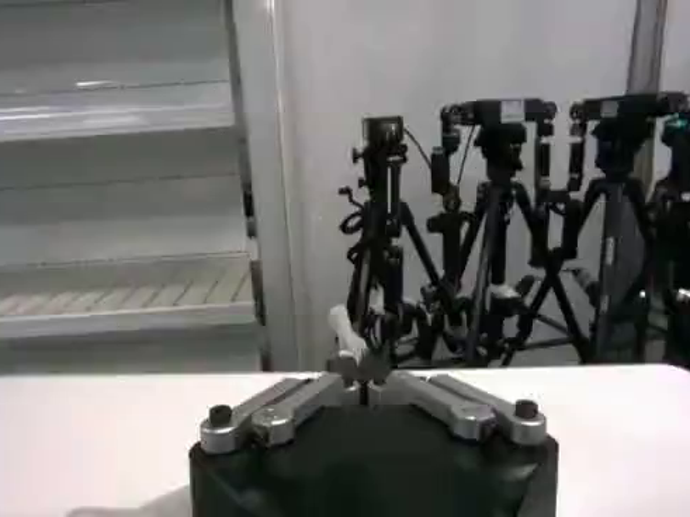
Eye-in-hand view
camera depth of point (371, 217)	36.8 in
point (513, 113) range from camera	38.6 in
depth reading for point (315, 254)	57.0 in
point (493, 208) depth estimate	39.4 in
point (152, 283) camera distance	41.9 in
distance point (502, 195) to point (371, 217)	11.9 in
